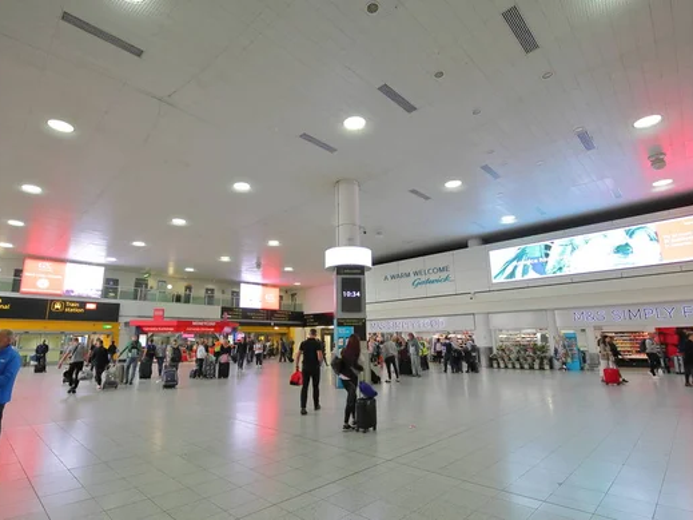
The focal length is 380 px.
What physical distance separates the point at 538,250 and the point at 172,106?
512 inches

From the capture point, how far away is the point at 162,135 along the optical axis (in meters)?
7.03

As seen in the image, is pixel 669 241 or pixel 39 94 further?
pixel 669 241

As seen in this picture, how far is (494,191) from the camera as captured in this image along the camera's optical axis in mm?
10684

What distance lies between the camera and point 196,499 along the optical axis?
118 inches

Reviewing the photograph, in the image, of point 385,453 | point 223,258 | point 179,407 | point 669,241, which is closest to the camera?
point 385,453

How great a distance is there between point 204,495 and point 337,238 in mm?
6348

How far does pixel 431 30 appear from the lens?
490cm

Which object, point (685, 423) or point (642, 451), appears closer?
point (642, 451)

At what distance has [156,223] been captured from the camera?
1248 cm

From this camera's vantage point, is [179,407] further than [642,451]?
Yes

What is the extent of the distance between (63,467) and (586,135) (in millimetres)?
9841

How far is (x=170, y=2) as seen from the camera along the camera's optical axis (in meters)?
4.25

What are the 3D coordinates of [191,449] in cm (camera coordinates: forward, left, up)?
(431, 181, -220)

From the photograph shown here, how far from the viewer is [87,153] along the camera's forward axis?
7.54 metres

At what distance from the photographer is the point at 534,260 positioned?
14387mm

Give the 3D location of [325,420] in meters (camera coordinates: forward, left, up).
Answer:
(5.91, 0.35, -2.51)

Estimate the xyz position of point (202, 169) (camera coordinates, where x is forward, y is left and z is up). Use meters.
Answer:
(8.52, 3.32, 2.08)

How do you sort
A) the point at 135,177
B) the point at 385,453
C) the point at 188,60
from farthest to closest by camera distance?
the point at 135,177 → the point at 188,60 → the point at 385,453

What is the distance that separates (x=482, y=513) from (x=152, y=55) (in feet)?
20.6

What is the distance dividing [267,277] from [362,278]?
1530 centimetres

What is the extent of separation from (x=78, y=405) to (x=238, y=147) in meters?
6.00

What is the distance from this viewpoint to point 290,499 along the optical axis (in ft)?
9.84
